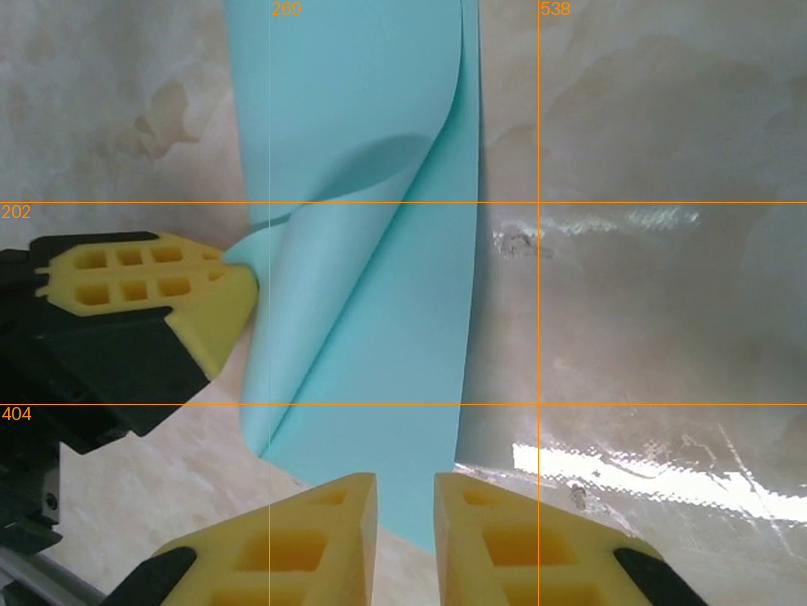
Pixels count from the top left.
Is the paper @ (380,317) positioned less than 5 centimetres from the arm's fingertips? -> Nope.
